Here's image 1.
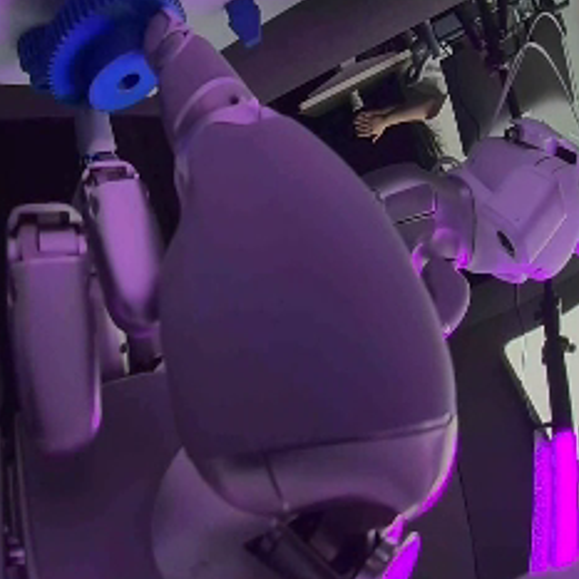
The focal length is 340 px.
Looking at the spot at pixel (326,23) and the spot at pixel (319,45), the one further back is the spot at pixel (319,45).
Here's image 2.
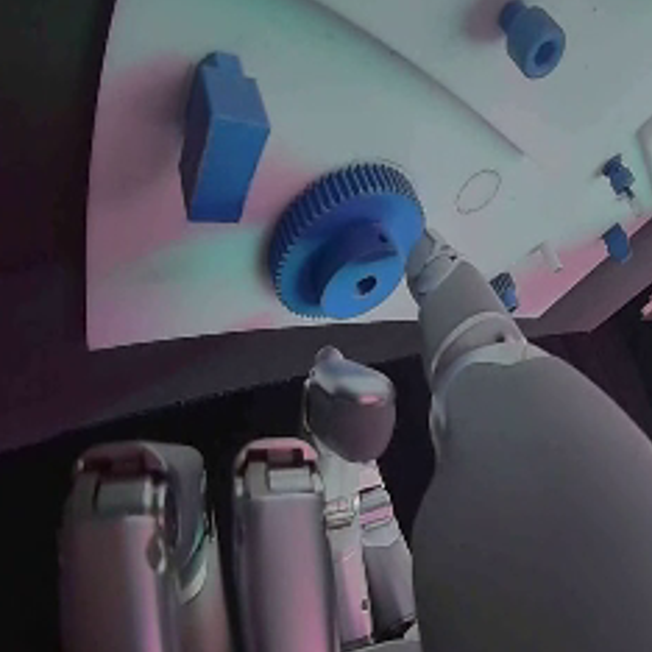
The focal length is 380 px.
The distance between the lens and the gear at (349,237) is 4.9 inches.
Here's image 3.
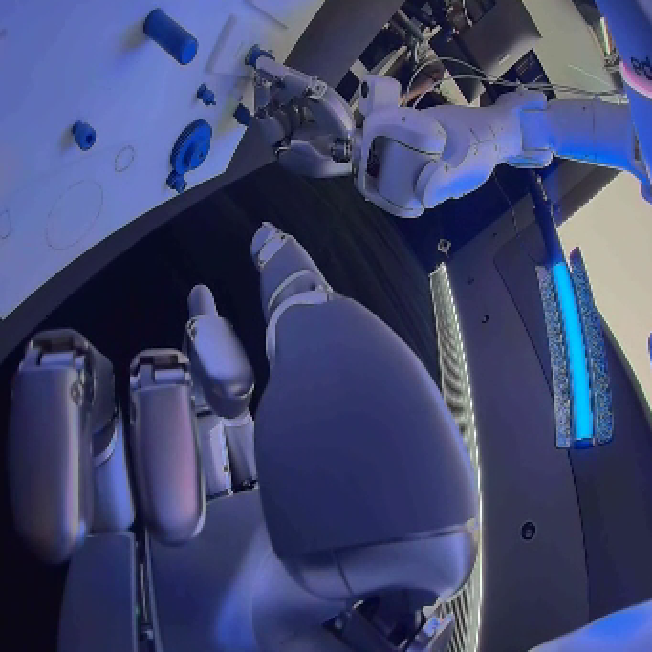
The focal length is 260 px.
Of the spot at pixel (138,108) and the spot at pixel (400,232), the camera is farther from the spot at pixel (400,232).
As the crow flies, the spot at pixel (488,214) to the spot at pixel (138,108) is 133.4 inches.
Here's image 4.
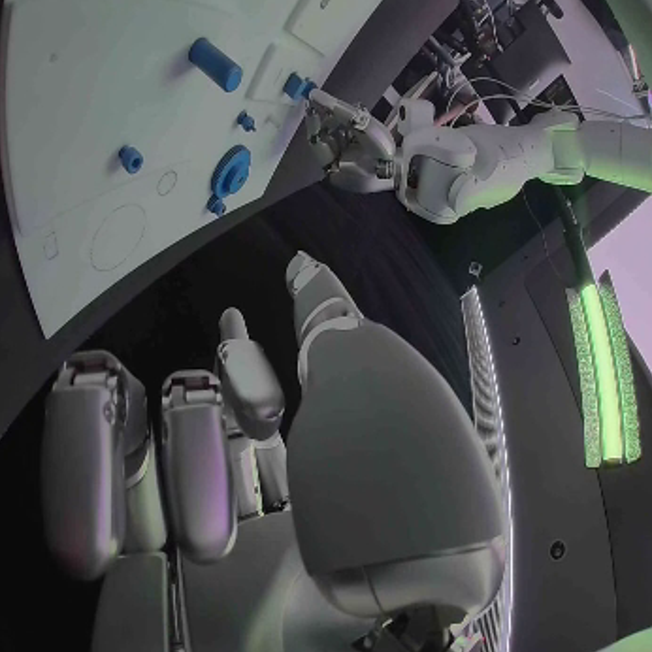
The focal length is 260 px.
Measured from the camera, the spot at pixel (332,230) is 54.5 inches away.
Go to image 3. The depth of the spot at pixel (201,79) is 7.5 inches.
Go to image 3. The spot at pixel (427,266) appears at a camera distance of 115.2 inches.
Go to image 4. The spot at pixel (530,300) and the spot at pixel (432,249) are 46.9 inches apart.
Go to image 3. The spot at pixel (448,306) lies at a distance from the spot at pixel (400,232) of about 32.8 inches.
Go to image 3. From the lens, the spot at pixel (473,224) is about 107.6 inches away.
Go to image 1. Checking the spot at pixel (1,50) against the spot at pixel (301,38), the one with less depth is the spot at pixel (1,50).
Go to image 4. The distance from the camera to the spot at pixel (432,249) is 109.2 inches.
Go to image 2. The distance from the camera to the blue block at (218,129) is 2.7 inches.
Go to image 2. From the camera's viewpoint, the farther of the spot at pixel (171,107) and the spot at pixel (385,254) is the spot at pixel (385,254).
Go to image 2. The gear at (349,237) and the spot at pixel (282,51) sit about 2.1 inches from each other.
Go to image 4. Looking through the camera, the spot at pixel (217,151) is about 9.4 inches away.
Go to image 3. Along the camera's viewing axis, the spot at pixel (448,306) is 92.9 inches out.
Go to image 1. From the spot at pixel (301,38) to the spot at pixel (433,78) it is 55.5 inches.
